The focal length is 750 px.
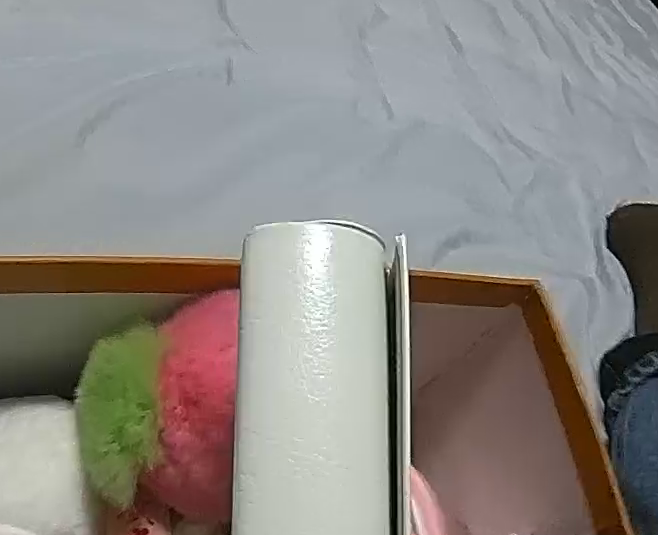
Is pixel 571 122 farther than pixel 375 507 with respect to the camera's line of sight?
Yes

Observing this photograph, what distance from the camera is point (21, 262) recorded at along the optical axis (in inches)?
7.52

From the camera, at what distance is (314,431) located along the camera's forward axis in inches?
4.38

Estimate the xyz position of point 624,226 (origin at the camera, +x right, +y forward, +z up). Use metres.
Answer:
(0.232, 0.561, 0.038)

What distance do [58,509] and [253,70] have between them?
0.342 m

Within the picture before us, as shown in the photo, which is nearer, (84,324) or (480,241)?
(84,324)

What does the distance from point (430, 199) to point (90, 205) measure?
0.709ft

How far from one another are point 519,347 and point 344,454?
0.611 ft

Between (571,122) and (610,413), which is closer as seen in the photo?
(610,413)

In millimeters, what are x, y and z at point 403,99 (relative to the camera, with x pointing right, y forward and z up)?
(53, 532, 123)

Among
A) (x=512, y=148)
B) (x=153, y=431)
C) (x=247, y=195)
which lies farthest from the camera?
(x=512, y=148)

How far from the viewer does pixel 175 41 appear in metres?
0.461

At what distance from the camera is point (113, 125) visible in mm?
389

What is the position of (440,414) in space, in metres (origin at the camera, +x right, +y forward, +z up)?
(0.049, 0.318, -0.063)

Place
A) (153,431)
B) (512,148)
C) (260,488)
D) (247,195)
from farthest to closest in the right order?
(512,148)
(247,195)
(153,431)
(260,488)

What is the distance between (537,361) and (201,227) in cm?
18.0

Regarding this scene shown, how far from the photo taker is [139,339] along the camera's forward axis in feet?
0.675

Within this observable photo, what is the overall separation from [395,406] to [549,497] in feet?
0.558

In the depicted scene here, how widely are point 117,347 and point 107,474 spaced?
0.118ft

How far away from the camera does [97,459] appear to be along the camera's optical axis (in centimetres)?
19.4

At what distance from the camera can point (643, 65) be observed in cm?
88.1

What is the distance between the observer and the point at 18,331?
20.7 centimetres

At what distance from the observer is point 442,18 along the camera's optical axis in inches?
25.96
